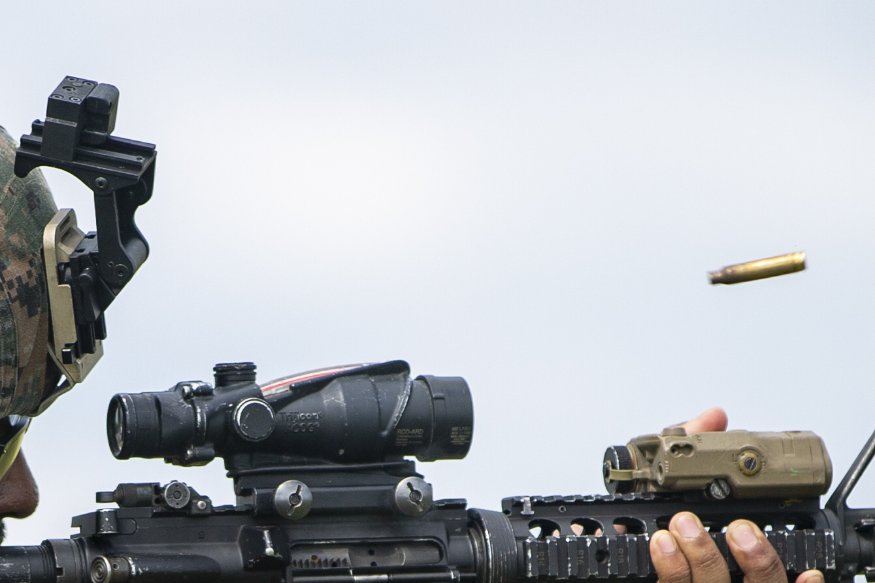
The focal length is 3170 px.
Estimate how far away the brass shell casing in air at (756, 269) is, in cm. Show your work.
Opposite edges: (708, 279), (806, 260)
Actual span ≈ 28.2 cm
Apparent span = √((806 − 708)² + (279 − 260)²) = 100 px
Depth = focal length × actual span ÷ apparent span = 3170 × 28.2 ÷ 100 = 893.9 cm
